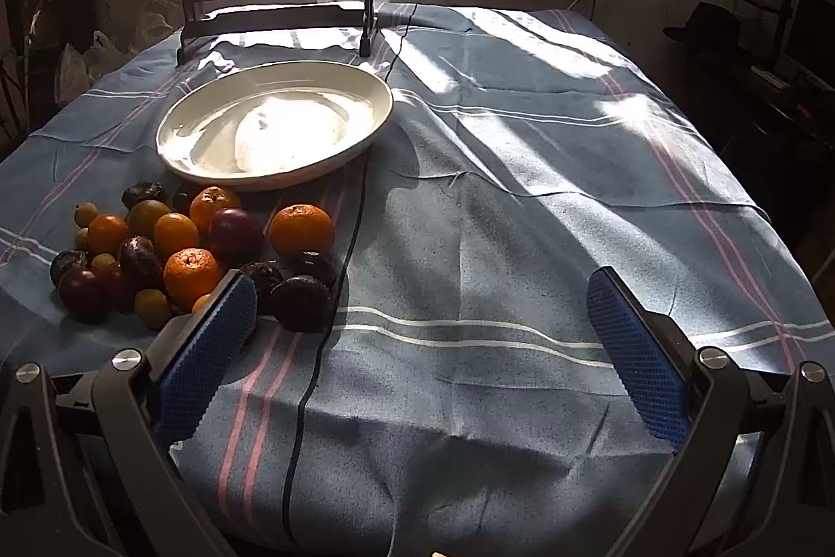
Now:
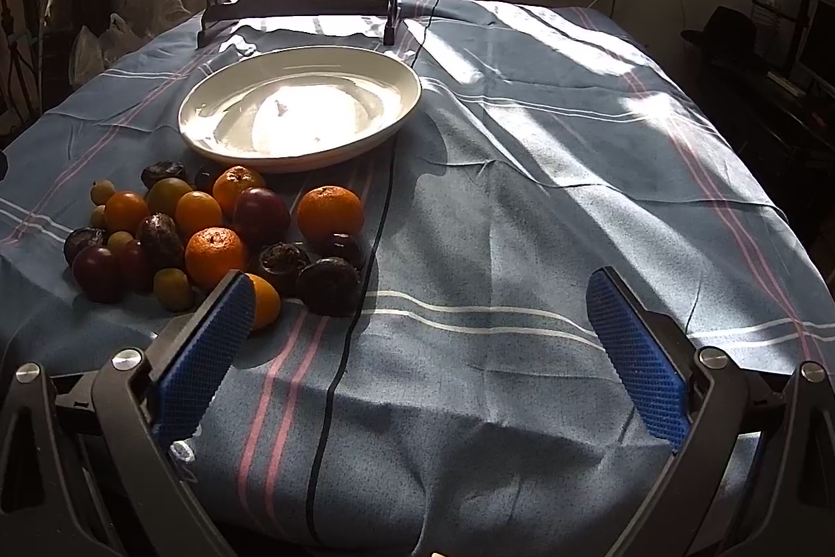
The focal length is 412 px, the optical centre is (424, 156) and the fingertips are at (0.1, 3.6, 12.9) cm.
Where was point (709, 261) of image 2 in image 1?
[685, 266]
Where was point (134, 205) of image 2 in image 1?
[115, 227]
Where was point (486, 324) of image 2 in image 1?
[454, 337]
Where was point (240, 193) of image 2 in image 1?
[215, 214]
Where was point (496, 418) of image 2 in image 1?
[461, 431]
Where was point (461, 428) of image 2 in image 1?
[427, 441]
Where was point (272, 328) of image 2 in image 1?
[248, 344]
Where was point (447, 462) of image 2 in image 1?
[414, 473]
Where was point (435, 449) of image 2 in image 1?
[401, 461]
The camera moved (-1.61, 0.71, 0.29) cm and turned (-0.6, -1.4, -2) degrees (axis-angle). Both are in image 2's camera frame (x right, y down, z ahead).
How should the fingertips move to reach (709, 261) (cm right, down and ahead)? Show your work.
In image 1: (685, 266)
Lens distortion: too large to triangulate
Depth ~ 24.8 cm
Right of the camera ~ 21.5 cm
Down from the camera ~ 7.9 cm
Offset = (right, down, depth) - fingertips = (21.5, 7.9, 24.8) - (0.1, 3.6, 12.9) = (21.4, 4.3, 11.9) cm
Between the fingers? no
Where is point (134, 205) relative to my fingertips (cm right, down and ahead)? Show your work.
In image 1: (115, 227)
Lens distortion: too large to triangulate
Depth ~ 26.0 cm
Right of the camera ~ -22.5 cm
Down from the camera ~ 3.8 cm
Offset = (right, down, depth) - fingertips = (-22.5, 3.8, 26.0) - (0.1, 3.6, 12.9) = (-22.6, 0.2, 13.1) cm
Between the fingers? no
